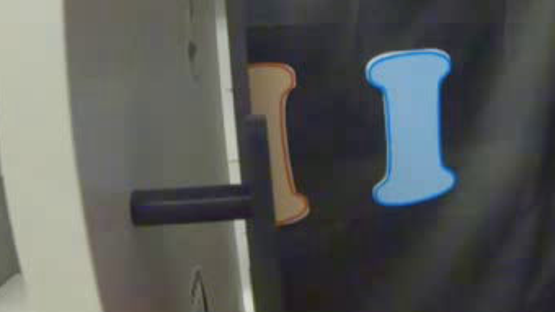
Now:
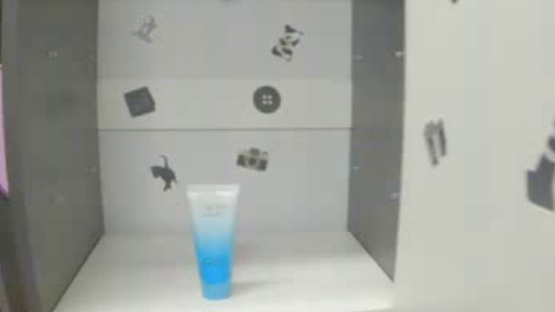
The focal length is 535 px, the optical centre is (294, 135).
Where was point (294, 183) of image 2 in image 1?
hidden
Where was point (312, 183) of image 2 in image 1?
hidden
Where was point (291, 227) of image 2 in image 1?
hidden
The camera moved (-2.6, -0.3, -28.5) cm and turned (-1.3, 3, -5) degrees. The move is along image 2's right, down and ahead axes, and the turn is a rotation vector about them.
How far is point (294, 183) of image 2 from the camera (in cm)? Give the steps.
In image 1: hidden, so can't triangulate
Estimated depth ≈ 79.5 cm
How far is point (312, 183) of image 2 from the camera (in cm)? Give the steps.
In image 1: hidden, so can't triangulate
Estimated depth ≈ 79.9 cm
